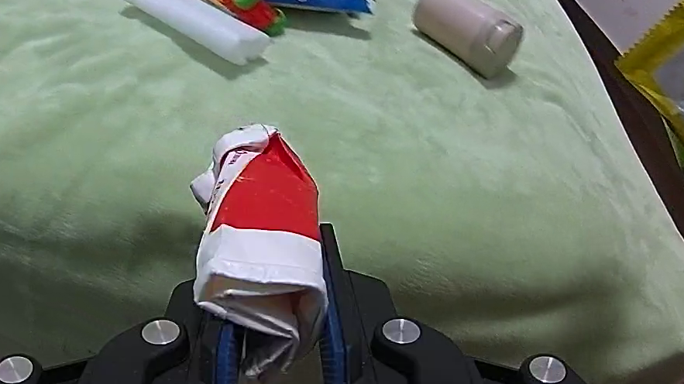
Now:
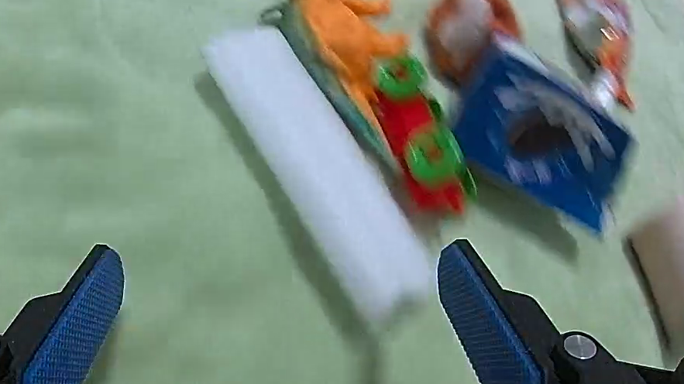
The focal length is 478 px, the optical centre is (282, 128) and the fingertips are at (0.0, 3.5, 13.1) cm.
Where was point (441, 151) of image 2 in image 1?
out of view
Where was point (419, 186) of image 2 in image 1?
[246, 14]
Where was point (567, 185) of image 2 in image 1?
out of view
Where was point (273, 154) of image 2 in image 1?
[166, 15]
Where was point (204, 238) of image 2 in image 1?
[141, 55]
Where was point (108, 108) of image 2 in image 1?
[79, 26]
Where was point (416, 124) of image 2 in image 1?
out of view
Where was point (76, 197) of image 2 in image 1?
[73, 59]
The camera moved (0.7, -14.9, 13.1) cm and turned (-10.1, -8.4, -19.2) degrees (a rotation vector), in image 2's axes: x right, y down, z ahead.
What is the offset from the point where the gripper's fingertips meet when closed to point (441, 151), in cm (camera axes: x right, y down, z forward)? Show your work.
In image 1: out of view, so can't triangulate
Depth ~ 15.9 cm
Right of the camera ~ 5.5 cm
Down from the camera ~ 0.8 cm
From the fingertips = (right, down, depth) - fingertips = (5.5, 0.8, 15.9) - (0.0, 3.5, 13.1) = (5.5, -2.7, 2.8) cm
Between the fingers? no
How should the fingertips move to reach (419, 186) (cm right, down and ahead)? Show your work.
In image 1: (246, 14)
Lens distortion: small
Corrected for the turn = (246, 14) rotated by (10.1, 8.4, 19.2) degrees = (372, -73)
Shift in y = -73 - 186 = -259 px
Pixels from centre = -73 - 128 = -201 px
Depth = (focal length * move down - pixels from centre * move ahead) / shift = (478 * (-14.9) - (-201) * 13.1) / (-259) = (-7122.2 - (-2633.1)) / (-259) = -4489.1 / (-259) = 17.3 cm
Right of the camera ~ 5.1 cm
Down from the camera ~ 2.2 cm
From the fingertips = (right, down, depth) - fingertips = (5.1, 2.2, 17.3) - (0.0, 3.5, 13.1) = (5.1, -1.3, 4.2) cm
Between the fingers? no
